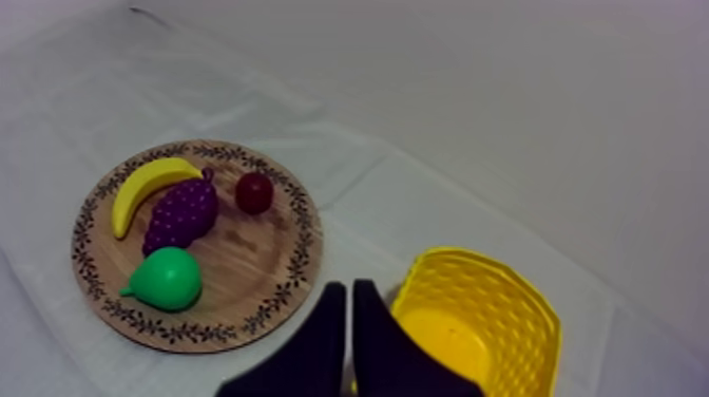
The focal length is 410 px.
Which is further into the scene, the spot at [248, 102] or the grapes located at [180, 214]?
Answer:
The spot at [248, 102].
the spot at [467, 35] vs the spot at [115, 53], which is further away
Answer:
The spot at [115, 53].
Estimate the distance between the camera and the spot at [472, 57].
Answer:
21.3 inches.
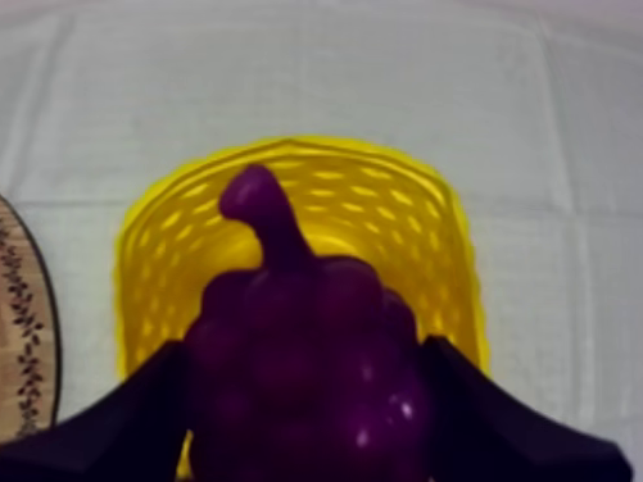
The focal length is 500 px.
Which is further into the scene, the spot at [525, 323] or the spot at [397, 167]?
Answer:
The spot at [525, 323].
the yellow basket located at [302, 150] vs the spot at [584, 160], which is further away
Answer:
The spot at [584, 160].
Estimate the distance between the camera and the spot at [451, 100].
Answer:
15.1 inches.
